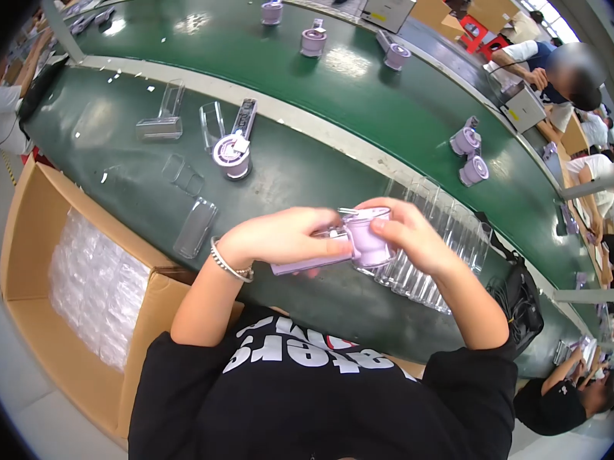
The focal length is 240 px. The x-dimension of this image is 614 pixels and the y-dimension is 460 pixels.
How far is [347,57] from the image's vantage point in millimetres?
464

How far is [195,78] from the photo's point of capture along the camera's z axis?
394 millimetres

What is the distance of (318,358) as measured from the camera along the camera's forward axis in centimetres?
24.1

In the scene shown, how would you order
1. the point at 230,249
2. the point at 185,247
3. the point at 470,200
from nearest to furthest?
1. the point at 230,249
2. the point at 185,247
3. the point at 470,200

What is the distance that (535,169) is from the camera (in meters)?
0.530

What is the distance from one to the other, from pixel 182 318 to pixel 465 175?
1.974 ft

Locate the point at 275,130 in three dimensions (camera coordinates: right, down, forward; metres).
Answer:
(-0.059, -0.181, 0.403)

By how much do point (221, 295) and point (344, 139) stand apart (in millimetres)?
343

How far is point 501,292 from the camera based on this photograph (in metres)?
0.411

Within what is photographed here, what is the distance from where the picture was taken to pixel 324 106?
1.461ft

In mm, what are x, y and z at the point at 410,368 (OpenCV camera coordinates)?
(212, 290, 394)

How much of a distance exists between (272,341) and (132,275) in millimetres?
408

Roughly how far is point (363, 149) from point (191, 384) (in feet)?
1.496

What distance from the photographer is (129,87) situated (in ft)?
1.200

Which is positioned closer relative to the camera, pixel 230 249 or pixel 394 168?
pixel 230 249

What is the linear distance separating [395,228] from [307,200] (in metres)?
0.202

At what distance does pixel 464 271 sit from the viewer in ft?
0.760

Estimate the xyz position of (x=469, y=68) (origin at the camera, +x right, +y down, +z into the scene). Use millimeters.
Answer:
(596, -611, 561)

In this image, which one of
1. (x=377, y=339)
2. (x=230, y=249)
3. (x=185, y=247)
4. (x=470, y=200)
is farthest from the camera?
(x=470, y=200)

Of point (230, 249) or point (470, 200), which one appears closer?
point (230, 249)

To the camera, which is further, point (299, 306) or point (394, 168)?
point (394, 168)

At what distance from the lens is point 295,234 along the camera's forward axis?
236 mm

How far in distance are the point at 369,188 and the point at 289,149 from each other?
0.535ft
